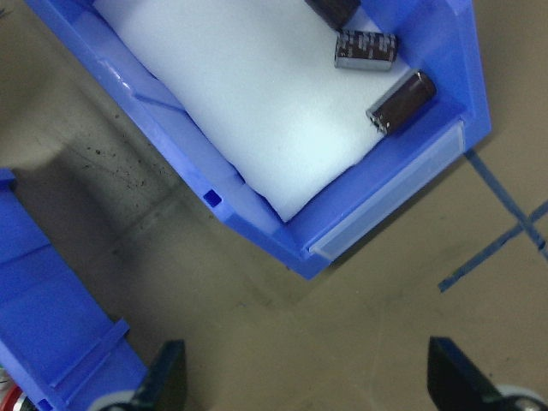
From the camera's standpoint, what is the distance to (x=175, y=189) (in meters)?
0.393

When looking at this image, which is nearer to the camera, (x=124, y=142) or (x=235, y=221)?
(x=235, y=221)

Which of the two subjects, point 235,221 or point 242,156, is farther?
point 242,156

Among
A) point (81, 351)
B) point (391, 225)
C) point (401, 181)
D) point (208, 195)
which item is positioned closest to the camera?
point (208, 195)

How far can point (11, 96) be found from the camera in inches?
15.20

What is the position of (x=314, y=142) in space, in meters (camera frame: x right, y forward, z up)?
(0.034, 0.358, 0.056)

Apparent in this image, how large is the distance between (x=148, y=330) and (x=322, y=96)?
29.4 cm

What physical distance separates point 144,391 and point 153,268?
1.000 ft

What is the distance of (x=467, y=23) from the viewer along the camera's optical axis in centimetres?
23.8

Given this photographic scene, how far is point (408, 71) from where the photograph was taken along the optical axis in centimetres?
33.5

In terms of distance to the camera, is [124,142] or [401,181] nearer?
[401,181]

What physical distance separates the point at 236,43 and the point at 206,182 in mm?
158

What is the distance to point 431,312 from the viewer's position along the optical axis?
399 millimetres

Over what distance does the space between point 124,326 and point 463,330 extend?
1.136 feet

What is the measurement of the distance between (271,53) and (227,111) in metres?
0.064

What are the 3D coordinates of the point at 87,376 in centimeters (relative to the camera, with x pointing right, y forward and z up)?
(-15.7, 32.7, -14.2)

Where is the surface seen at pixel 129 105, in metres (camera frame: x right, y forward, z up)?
(-0.094, 0.252, 0.063)

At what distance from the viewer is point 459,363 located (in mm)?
126

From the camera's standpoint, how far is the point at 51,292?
36.0 cm

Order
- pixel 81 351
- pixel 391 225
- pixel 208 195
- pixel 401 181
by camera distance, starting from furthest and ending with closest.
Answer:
pixel 391 225 > pixel 81 351 > pixel 401 181 > pixel 208 195

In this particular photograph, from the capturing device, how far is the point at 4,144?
0.393m

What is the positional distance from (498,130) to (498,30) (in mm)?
90

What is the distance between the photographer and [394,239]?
390mm
